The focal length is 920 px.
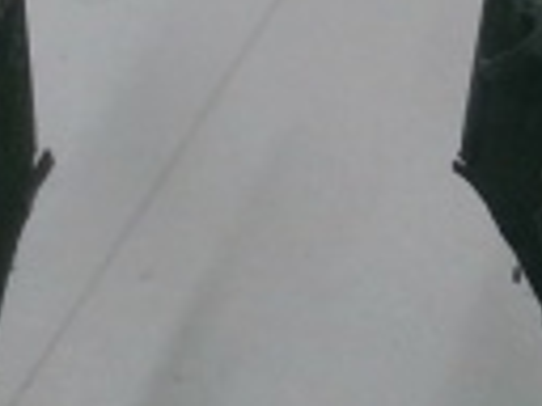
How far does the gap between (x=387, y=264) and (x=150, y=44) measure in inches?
2.71

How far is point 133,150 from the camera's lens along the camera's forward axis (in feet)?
0.615

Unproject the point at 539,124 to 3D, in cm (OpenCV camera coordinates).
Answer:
(2.8, -0.9, 10.1)

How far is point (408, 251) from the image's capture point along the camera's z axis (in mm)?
185

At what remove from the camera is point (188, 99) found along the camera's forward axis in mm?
194

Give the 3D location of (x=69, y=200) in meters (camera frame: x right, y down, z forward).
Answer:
(-0.040, -0.001, 0.181)

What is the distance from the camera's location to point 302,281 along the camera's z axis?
180mm

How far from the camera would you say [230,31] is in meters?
0.201

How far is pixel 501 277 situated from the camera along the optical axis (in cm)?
18.5

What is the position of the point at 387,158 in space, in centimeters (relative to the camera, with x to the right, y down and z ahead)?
(2.4, -1.0, 19.3)

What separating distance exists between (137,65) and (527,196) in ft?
0.365

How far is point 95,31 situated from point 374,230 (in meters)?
0.074

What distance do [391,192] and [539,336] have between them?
0.039 metres

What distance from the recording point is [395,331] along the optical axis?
0.585ft

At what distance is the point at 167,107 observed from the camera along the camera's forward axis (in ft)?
0.630

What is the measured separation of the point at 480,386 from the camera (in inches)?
6.92

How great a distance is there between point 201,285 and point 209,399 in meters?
0.021
